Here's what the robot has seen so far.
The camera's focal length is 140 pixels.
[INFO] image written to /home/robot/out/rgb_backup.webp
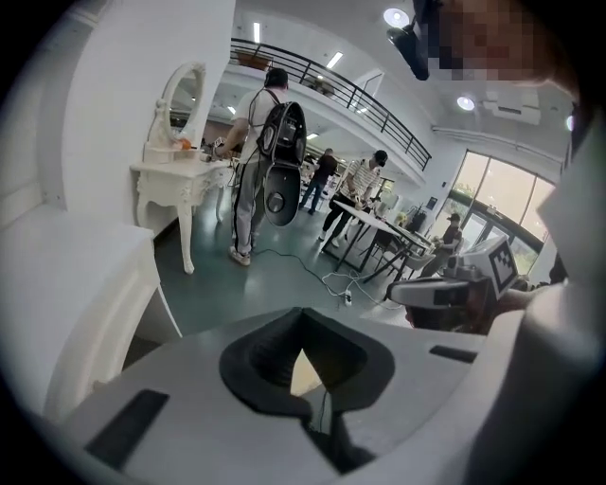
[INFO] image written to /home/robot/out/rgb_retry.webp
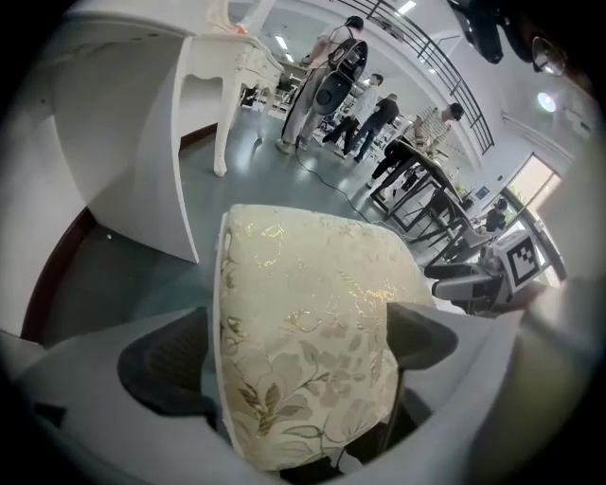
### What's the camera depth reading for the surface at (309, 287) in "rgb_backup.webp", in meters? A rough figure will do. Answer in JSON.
{"result_m": 1.4}

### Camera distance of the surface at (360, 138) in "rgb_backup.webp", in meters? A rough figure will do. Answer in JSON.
{"result_m": 3.6}

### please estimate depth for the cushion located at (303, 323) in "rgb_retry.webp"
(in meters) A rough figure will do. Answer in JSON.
{"result_m": 0.1}

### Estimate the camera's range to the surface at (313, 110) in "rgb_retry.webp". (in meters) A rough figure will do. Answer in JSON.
{"result_m": 1.3}

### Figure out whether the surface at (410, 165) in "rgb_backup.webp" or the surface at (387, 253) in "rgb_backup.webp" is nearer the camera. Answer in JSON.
{"result": "surface at (387, 253) in \"rgb_backup.webp\""}

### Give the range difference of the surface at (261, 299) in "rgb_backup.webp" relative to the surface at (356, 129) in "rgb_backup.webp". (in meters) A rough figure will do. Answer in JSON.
{"result_m": -2.3}

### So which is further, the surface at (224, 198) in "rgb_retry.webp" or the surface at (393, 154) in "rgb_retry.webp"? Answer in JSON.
{"result": "surface at (393, 154) in \"rgb_retry.webp\""}

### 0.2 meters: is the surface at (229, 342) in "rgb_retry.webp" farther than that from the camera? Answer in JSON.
{"result": false}

